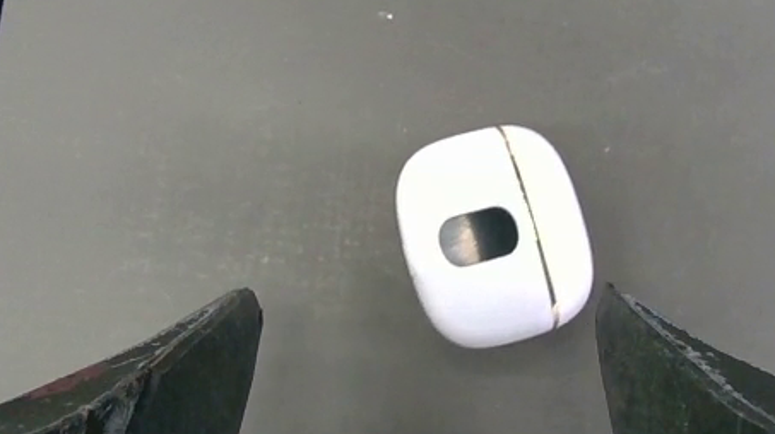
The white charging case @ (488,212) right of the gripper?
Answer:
yes
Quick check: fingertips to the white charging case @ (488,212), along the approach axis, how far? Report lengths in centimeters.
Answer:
2.3
